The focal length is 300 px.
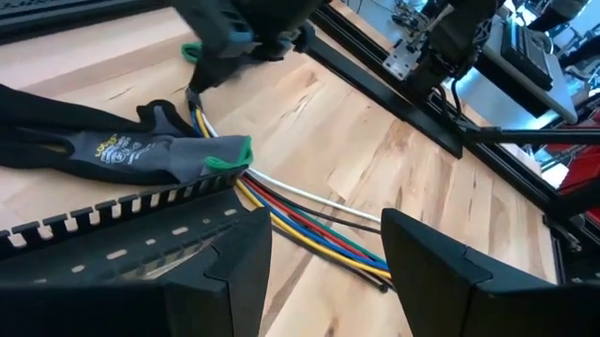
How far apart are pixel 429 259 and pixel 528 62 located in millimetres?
954

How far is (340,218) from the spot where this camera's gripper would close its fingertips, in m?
0.250

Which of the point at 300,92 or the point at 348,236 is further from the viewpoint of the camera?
the point at 300,92

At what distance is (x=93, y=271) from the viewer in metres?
0.221

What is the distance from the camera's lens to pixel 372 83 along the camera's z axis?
1.791 ft

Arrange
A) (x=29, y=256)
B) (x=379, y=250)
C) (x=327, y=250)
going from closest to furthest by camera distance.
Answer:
(x=29, y=256), (x=327, y=250), (x=379, y=250)

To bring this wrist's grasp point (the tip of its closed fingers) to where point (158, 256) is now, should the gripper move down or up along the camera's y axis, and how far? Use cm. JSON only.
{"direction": "down", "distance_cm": 4.3}

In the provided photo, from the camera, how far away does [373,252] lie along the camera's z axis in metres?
0.349

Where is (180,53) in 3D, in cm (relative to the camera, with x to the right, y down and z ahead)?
(-15.5, -15.0, 38.4)

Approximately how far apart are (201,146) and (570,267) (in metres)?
0.755

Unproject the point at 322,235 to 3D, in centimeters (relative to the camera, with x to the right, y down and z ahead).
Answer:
(2.2, 6.9, 33.0)

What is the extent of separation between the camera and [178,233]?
0.263 meters

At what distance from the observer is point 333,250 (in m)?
0.323

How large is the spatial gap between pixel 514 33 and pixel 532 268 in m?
0.746

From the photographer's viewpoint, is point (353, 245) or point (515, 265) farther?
point (515, 265)

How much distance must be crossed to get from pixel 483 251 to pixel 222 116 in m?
0.411

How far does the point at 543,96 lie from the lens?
30.43 inches

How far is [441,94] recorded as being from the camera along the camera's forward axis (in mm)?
613

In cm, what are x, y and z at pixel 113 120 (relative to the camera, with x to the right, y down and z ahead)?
(-17.1, -4.7, 27.3)

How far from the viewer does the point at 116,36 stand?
13.87 inches

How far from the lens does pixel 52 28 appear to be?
314 mm

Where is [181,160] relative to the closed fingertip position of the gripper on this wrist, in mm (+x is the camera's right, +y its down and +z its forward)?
(-117, -29, 157)

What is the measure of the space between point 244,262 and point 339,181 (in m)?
0.326

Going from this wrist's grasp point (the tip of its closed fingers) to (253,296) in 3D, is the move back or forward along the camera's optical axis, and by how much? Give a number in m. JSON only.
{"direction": "back", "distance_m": 0.031}

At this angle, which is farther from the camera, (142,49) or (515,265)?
(515,265)

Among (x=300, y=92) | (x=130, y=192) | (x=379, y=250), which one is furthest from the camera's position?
(x=300, y=92)

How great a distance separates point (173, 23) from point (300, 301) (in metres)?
0.387
